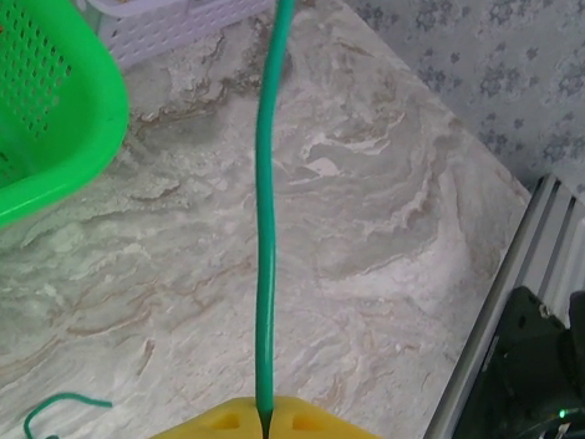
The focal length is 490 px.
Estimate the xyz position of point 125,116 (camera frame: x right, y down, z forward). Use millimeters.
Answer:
(-88, -54, 255)

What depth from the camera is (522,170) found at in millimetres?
673

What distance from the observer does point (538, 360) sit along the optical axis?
15.75 inches

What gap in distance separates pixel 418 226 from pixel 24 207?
36.2 cm

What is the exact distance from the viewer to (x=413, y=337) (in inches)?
16.28

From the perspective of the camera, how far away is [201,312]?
0.329 metres

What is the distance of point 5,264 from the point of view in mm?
280

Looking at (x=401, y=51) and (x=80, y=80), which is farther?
(x=401, y=51)

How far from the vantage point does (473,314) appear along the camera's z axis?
1.519 ft

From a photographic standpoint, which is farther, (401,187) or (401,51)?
(401,51)

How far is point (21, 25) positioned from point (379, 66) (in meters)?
0.393

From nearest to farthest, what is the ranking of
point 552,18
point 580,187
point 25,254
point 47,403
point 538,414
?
point 47,403
point 25,254
point 538,414
point 552,18
point 580,187

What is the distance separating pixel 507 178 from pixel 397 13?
0.250m

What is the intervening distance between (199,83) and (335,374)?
0.266 meters

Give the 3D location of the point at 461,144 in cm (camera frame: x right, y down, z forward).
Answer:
(19.3, -8.5, 58.1)

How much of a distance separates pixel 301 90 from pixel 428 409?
1.019ft

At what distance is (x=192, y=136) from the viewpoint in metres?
0.394

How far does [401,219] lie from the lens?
47.3cm

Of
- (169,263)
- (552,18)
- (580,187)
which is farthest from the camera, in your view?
(580,187)

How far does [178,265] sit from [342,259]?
144 mm

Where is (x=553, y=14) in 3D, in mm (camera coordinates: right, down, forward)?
(283, -223, 560)

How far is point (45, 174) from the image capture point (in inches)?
8.53

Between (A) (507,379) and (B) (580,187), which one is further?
(B) (580,187)
